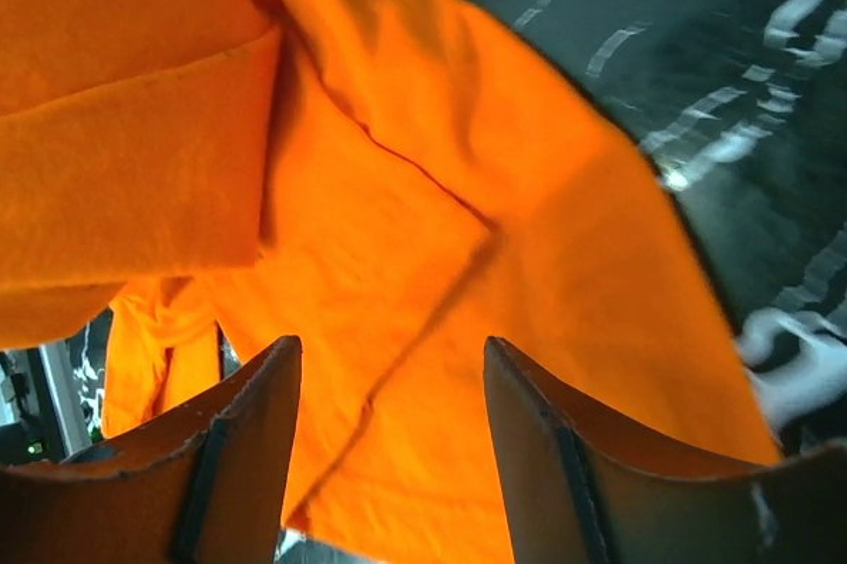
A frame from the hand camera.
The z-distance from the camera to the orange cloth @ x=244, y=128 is 19 cm.
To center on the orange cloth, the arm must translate left.
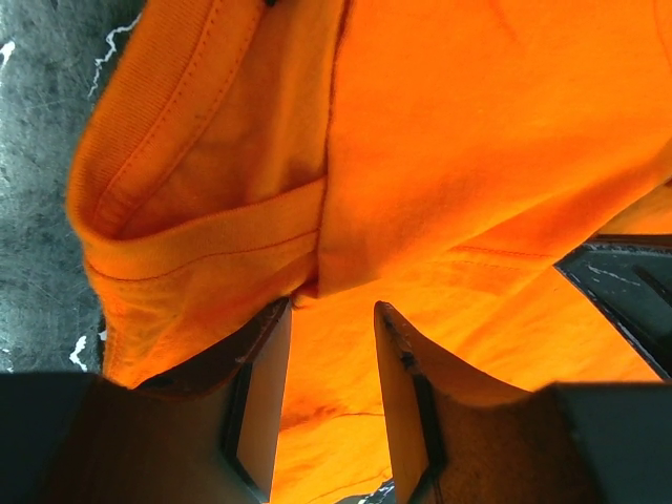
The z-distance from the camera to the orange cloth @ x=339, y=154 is 12 cm.
